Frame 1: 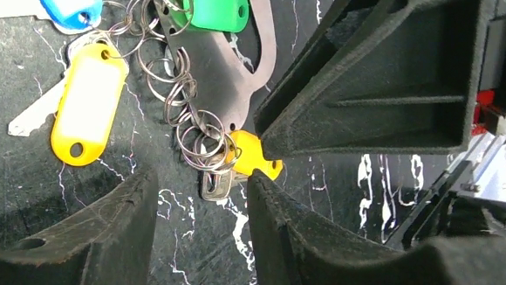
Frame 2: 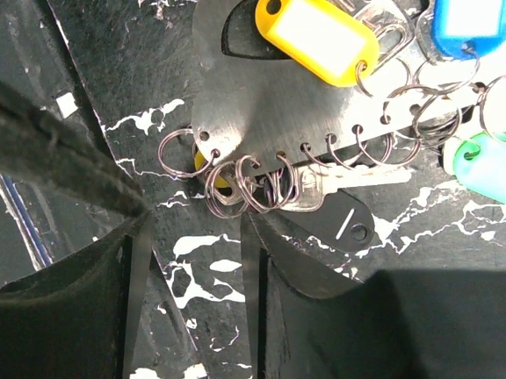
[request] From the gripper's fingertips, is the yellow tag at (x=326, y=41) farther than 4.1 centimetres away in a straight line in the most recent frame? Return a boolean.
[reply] true
